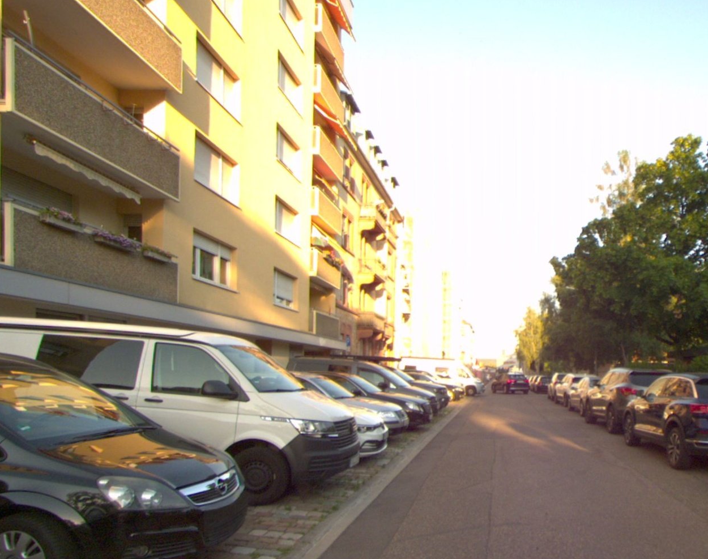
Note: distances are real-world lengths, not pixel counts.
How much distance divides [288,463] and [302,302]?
18083 mm

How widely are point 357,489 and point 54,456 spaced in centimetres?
416

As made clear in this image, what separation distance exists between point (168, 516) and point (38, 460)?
0.98m

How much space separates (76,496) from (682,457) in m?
7.07

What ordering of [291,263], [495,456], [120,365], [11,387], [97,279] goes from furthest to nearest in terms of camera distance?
[291,263] → [97,279] → [495,456] → [120,365] → [11,387]

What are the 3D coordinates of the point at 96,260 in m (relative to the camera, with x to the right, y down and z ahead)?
(-4.89, -0.24, 12.69)

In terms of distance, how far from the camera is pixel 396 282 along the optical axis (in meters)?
40.4

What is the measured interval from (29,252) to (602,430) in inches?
509

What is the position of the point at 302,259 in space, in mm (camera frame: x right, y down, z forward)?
(-1871, -800, 24259)

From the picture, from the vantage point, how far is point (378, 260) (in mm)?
33491

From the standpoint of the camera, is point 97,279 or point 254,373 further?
point 97,279

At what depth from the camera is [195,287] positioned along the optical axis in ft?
54.3

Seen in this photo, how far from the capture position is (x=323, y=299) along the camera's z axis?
28.2 metres

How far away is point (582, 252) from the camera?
921 inches

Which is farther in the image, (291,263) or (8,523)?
(291,263)

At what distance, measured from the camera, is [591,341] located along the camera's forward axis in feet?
115

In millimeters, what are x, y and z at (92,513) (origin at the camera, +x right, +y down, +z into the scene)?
(-1628, 1532, 3758)

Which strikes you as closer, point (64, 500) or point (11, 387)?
point (64, 500)

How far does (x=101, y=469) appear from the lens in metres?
4.25

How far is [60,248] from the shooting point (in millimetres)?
11866

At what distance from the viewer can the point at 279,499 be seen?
6047 millimetres

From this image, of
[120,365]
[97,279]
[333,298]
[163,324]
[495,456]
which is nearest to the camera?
[120,365]

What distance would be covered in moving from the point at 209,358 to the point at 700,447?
6.57 meters
